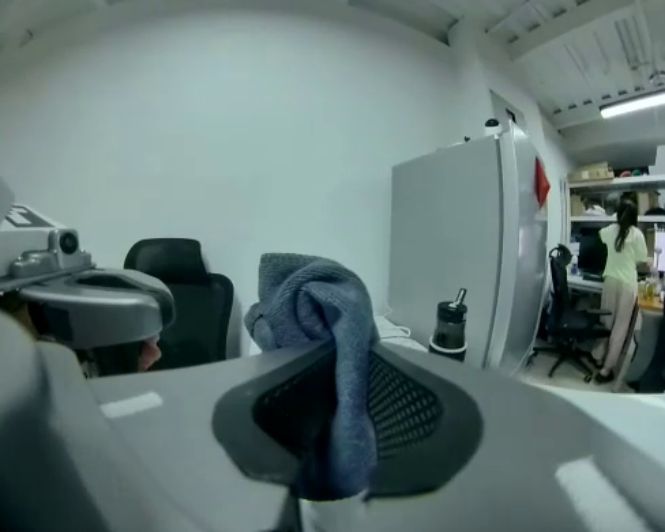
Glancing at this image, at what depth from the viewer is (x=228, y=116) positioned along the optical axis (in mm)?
726

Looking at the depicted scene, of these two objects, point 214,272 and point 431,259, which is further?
point 214,272

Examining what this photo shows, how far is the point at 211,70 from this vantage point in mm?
651

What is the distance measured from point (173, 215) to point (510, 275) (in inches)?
48.30

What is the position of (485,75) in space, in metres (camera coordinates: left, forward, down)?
(-0.977, 0.768, -1.230)

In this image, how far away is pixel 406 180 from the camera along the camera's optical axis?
783 millimetres

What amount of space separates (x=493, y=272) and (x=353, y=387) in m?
0.606

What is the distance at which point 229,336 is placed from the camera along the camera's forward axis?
91.1 centimetres

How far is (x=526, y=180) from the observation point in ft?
1.379

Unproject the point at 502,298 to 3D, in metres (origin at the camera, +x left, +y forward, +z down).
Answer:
(-0.480, 0.476, 0.109)

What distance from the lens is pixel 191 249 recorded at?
73.1 centimetres

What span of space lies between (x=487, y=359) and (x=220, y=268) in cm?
105.1

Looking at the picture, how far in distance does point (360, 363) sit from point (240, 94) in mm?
1115

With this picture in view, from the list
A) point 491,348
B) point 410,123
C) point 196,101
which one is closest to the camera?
point 491,348

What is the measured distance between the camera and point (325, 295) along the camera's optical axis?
10.6 centimetres

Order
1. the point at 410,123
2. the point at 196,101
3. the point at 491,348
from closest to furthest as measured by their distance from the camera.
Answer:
the point at 491,348, the point at 196,101, the point at 410,123

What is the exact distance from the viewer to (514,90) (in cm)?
84.5

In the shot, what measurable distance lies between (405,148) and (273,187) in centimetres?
71.7

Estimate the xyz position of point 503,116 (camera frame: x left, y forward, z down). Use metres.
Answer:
(-1.096, 0.841, -0.953)

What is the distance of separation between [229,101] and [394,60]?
979 mm

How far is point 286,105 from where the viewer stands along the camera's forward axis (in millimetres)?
774

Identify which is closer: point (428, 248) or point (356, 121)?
point (428, 248)

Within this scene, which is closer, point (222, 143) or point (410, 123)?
point (222, 143)
